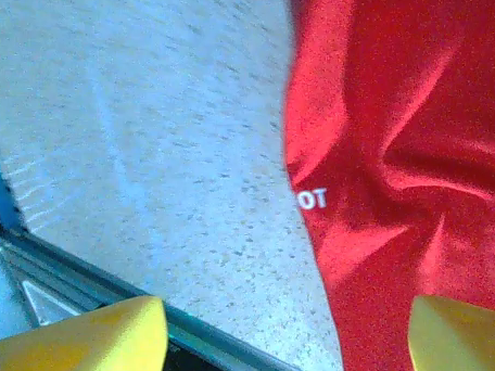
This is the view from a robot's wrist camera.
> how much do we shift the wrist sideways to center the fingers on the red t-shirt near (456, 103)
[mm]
right: 63 millimetres
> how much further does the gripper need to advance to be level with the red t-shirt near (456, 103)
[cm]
8.1 centimetres
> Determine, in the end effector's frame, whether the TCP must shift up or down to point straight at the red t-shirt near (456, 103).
up
